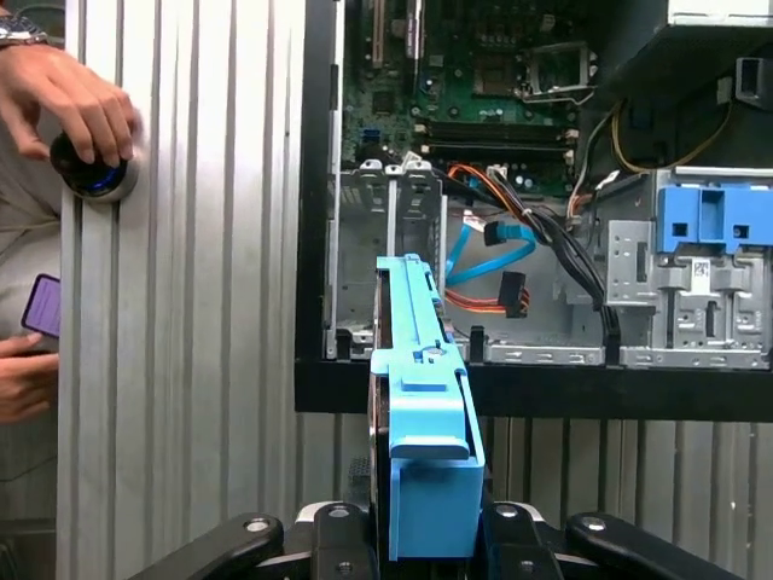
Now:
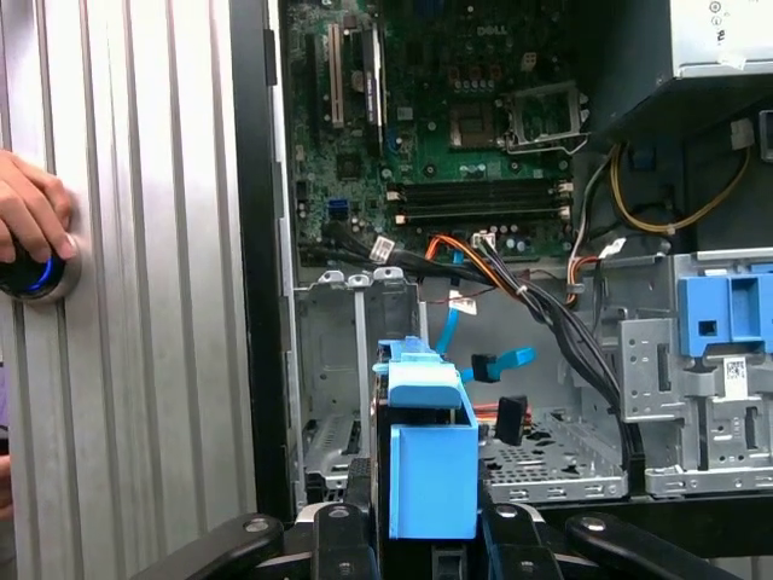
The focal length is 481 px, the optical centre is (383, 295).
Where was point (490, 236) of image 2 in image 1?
[503, 169]
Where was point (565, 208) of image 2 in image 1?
[570, 151]
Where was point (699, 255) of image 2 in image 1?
[678, 170]
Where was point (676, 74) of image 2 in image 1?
[671, 21]
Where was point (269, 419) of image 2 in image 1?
[312, 273]
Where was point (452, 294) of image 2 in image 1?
[466, 212]
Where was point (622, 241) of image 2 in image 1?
[616, 172]
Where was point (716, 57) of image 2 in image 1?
[705, 10]
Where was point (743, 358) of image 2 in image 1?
[708, 260]
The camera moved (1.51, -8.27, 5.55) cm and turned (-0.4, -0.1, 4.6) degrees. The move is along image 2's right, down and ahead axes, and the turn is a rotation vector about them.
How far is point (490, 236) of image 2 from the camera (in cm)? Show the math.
Same point in image 1: (503, 169)
Lens distortion: small
Corrected for the turn = (503, 169) rotated by (0.4, 0.1, -4.6) degrees = (493, 156)
Parallax in y = 156 - 236 = -80 px
Pixels from centre = 156 - 295 = -139 px
Depth = (focal length · move down - pixels from centre · move ahead) / parallax = (481 · (-8.27) - (-139) · 5.55) / (-80) = (-3977.87 - (-771.45)) / (-80) = -3206.42 / (-80) = 40.1 cm
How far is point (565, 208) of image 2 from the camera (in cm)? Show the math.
Same point in image 1: (570, 151)
Lens distortion: small
Corrected for the turn = (570, 151) rotated by (0.4, 0.1, -4.6) degrees = (559, 133)
Parallax in y = 133 - 208 = -75 px
Pixels from centre = 133 - 295 = -162 px
Depth = (focal length · move down - pixels from centre · move ahead) / parallax = (481 · (-8.27) - (-162) · 5.55) / (-75) = (-3977.87 - (-899.1)) / (-75) = -3078.77 / (-75) = 41.1 cm
